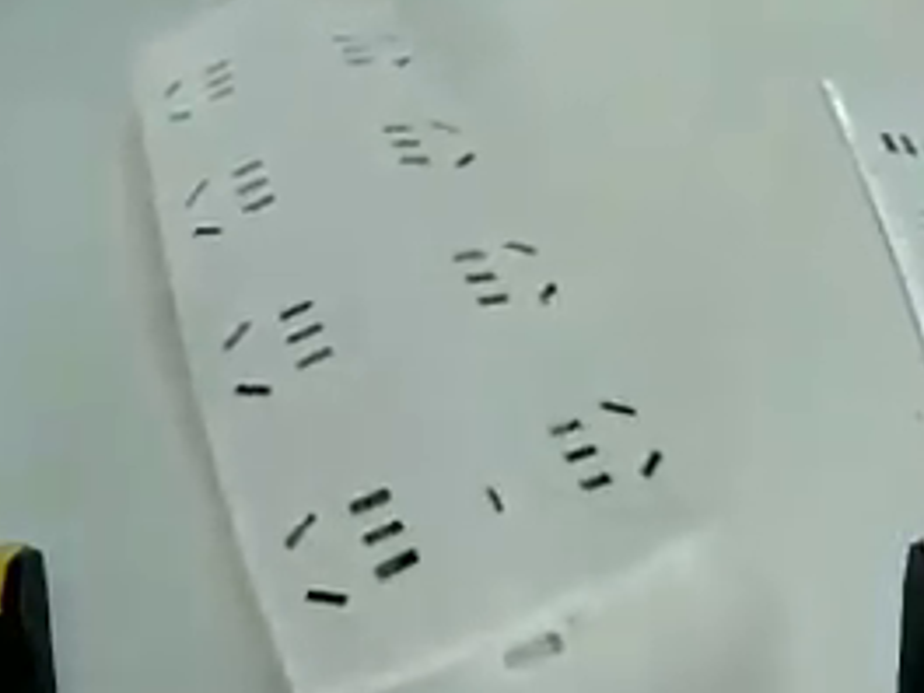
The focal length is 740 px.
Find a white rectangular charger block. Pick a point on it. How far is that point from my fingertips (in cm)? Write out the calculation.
Where the fingertips would meet: at (537, 544), depth ≈ 12.8 cm
White rectangular charger block: at (442, 463), depth ≈ 12.9 cm
Forward = object depth − fingertip depth = 12.9 − 12.8 = 0.1 cm
Right of the fingertips ≈ -1.7 cm
Down from the fingertips ≈ -1.6 cm
Total distance = √(forward² + right² + down²) = √(0.1² + (-1.7)² + (-1.6)²) = 2.3 cm
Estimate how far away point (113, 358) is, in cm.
17.2
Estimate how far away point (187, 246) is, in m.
0.162
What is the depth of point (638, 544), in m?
0.126
